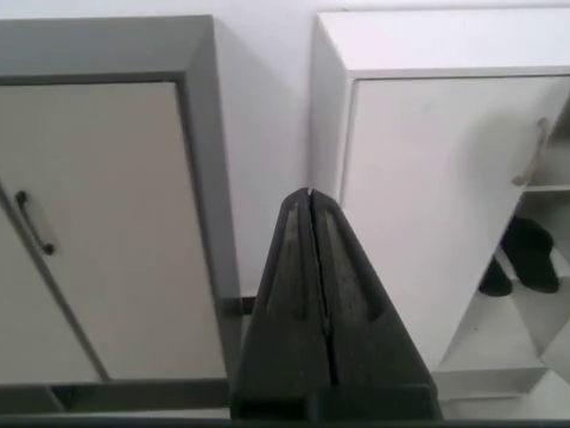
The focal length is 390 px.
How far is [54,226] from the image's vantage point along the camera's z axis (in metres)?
0.50

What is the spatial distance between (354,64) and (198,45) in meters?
0.19

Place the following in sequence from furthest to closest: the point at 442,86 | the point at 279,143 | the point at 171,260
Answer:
the point at 279,143, the point at 171,260, the point at 442,86

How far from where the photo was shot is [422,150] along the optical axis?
0.45 meters

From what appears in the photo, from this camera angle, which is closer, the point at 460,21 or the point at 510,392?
the point at 460,21

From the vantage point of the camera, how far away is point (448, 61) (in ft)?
1.35

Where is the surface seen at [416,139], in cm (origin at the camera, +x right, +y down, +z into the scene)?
(14.5, -8.3, 44.3)

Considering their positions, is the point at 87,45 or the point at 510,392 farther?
the point at 510,392

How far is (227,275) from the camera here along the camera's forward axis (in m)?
0.72

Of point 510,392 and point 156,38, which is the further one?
point 510,392

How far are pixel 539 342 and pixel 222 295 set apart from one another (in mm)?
643

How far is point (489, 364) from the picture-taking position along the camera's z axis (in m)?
0.79

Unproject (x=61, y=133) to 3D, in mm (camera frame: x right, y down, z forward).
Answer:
(-241, -86, 417)

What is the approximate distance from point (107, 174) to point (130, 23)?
0.789 ft

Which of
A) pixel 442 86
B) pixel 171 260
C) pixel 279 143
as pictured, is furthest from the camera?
pixel 279 143

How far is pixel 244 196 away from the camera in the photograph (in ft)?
2.64

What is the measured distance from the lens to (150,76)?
38.6cm

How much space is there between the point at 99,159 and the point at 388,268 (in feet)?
1.34

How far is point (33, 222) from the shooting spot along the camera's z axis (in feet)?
1.62

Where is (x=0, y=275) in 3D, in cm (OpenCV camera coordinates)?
(-40.7, 8.7, 55.0)

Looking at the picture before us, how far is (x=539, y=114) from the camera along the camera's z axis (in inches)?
17.23

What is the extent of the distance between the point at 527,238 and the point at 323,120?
1.572 ft

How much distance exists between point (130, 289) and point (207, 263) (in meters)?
0.13
